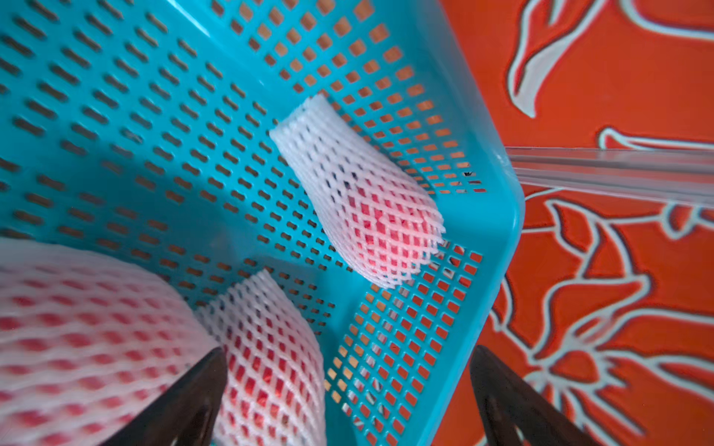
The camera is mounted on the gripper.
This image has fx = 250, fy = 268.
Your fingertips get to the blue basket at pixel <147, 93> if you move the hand 0.11 m left, 0.08 m up and 0.08 m forward.
